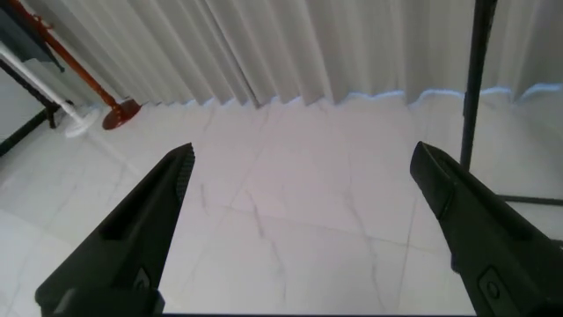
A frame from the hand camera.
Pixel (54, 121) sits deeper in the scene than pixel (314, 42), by 1.6 m.
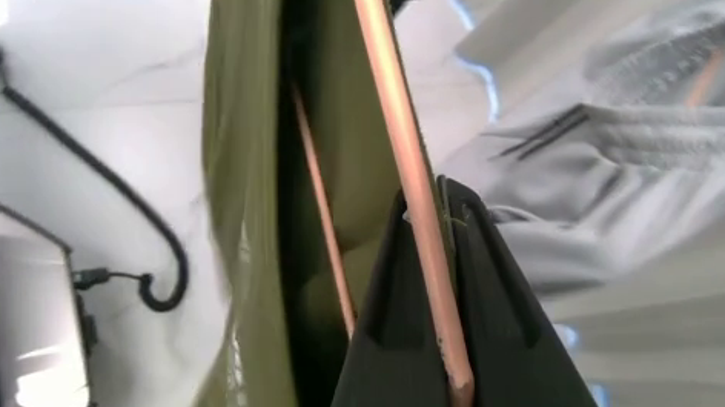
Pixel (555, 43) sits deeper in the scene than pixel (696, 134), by 1.0 m.
